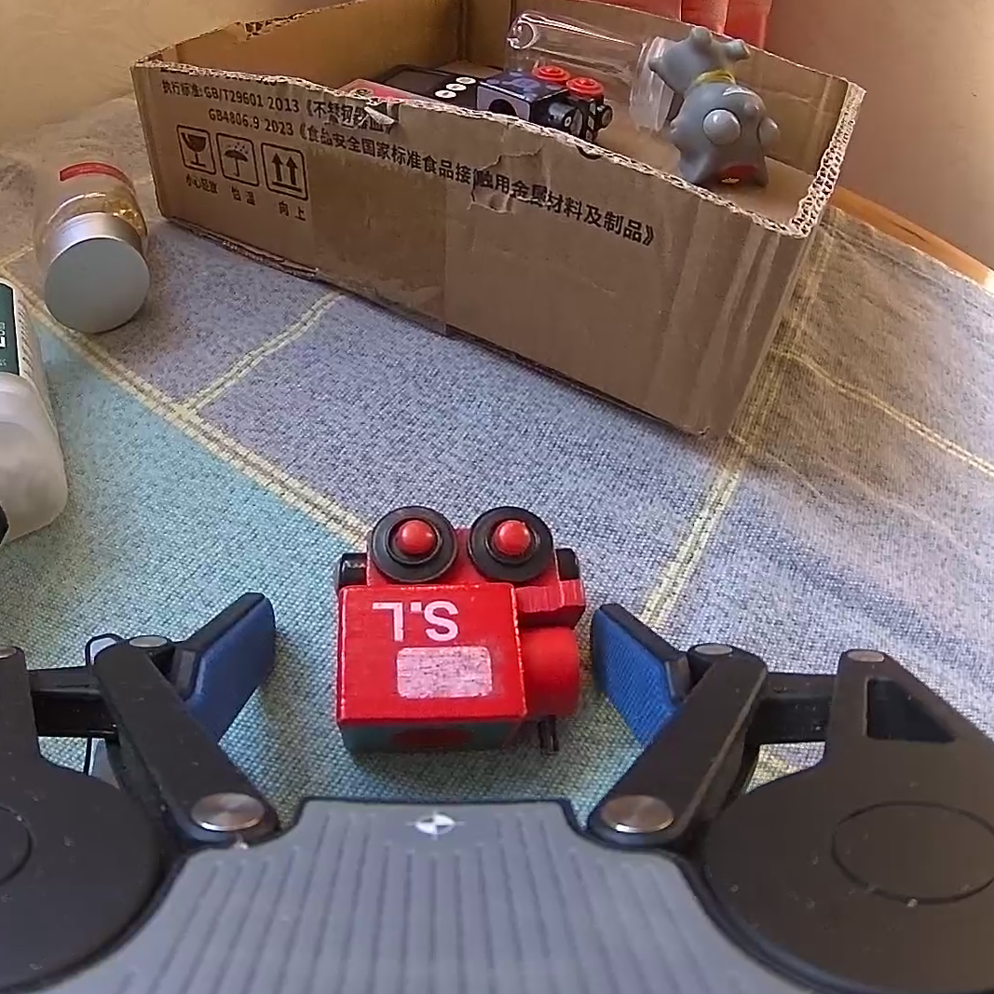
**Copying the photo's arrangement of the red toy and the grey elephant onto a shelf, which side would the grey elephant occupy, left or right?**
right

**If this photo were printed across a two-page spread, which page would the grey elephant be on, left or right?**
right

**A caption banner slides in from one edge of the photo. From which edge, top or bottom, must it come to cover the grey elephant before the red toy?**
top

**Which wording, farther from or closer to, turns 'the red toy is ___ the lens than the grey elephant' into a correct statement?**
closer to

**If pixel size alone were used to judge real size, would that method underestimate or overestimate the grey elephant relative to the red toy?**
underestimate

